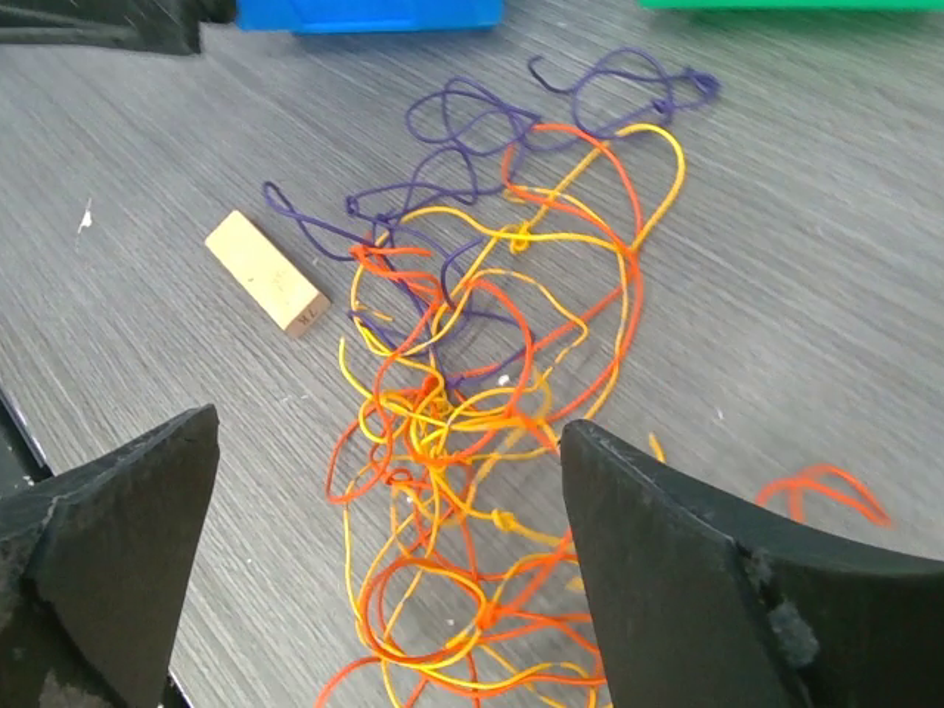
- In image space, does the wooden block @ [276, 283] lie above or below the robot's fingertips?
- The wooden block @ [276, 283] appears above the robot's fingertips in the camera image.
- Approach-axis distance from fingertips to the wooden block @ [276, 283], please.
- Looks like 0.14 meters.
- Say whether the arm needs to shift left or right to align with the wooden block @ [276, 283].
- The answer is left.
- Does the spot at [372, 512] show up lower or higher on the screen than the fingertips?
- The spot at [372, 512] is lower in the picture.
